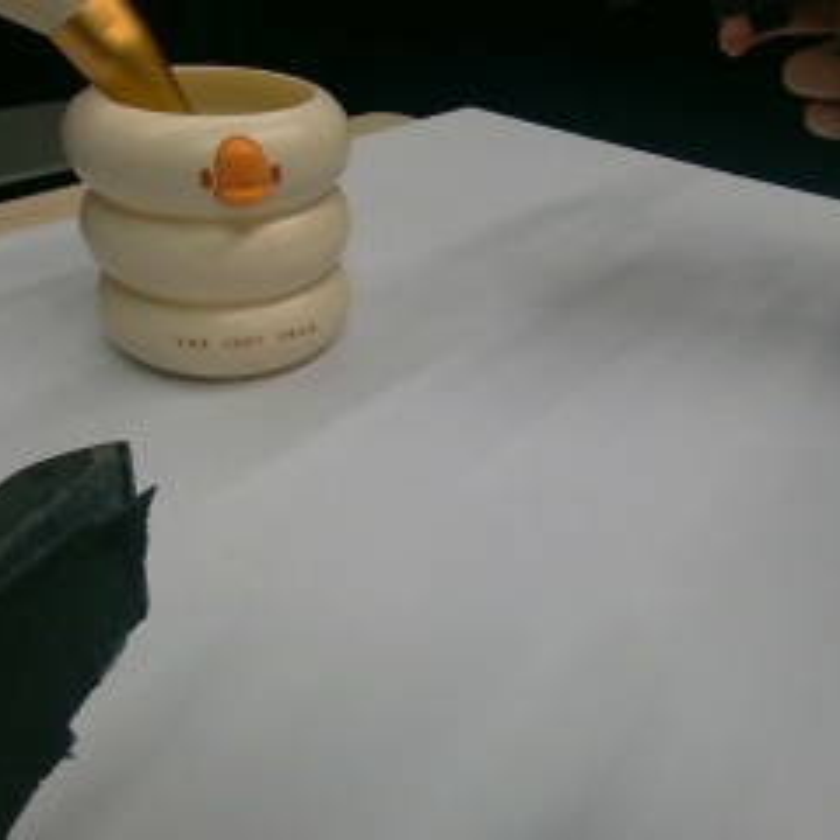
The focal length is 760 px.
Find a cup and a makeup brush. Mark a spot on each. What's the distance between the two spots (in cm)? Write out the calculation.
Cup: at (215, 215), depth: about 26.0 cm
Makeup brush: at (127, 50), depth: about 26.4 cm
Difference in the image plane: about 6.7 cm
Depth difference = 26.4 - 26.0 = 0.4 cm
Distance = sqrt(difference in the image plane^2 + depth difference^2) = sqrt(6.7^2 + 0.4^2) = 6.7 cm
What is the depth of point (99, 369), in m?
0.303
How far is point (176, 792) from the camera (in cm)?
17.1
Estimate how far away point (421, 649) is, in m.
0.209
